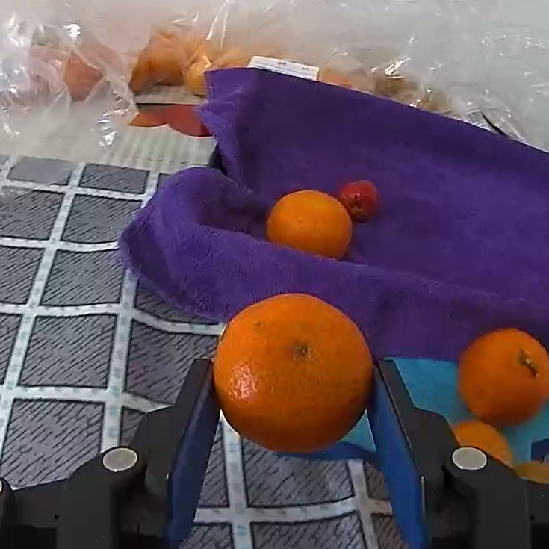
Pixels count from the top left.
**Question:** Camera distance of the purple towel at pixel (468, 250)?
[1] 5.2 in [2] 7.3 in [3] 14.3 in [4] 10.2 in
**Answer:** [4]

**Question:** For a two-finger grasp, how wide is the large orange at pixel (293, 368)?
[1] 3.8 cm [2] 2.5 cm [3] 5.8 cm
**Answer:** [1]

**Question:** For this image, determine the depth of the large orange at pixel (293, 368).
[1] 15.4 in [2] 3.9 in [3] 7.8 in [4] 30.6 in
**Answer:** [2]

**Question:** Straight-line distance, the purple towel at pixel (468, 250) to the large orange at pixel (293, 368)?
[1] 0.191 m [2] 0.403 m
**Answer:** [1]

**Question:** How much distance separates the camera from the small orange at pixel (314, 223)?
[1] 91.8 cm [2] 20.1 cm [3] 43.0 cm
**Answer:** [2]

